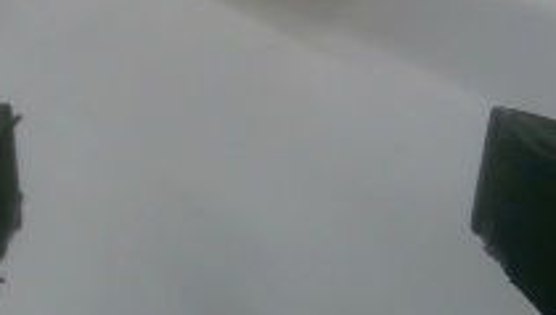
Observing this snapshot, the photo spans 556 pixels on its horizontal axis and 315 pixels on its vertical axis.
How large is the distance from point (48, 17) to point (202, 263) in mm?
160

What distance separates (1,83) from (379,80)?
162 mm

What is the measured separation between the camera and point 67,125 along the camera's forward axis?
8.66 inches

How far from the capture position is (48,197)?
197mm

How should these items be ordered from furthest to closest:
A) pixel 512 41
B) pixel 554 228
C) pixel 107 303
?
pixel 512 41
pixel 107 303
pixel 554 228

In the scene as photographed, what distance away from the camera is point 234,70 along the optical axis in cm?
24.6

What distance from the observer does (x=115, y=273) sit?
17.9cm

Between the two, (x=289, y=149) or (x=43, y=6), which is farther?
(x=43, y=6)

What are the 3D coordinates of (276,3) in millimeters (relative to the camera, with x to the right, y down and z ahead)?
(-1, -75, 280)

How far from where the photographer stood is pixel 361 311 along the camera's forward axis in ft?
0.577

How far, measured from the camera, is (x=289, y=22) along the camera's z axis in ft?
0.881

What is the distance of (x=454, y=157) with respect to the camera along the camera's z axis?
0.216 metres

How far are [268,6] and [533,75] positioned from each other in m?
0.118

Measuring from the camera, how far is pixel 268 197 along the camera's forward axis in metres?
0.202

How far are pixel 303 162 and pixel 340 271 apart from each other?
0.145 feet

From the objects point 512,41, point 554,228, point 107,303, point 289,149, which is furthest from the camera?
point 512,41

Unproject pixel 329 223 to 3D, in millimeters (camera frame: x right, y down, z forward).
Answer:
(16, 21, 196)

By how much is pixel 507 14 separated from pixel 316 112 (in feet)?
0.369

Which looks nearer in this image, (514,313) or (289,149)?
(514,313)

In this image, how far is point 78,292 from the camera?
17.4 cm

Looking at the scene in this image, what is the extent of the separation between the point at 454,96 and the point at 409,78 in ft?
0.062

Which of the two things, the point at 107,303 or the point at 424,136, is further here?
the point at 424,136

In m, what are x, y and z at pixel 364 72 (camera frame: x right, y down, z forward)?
(0.035, -0.036, 0.246)
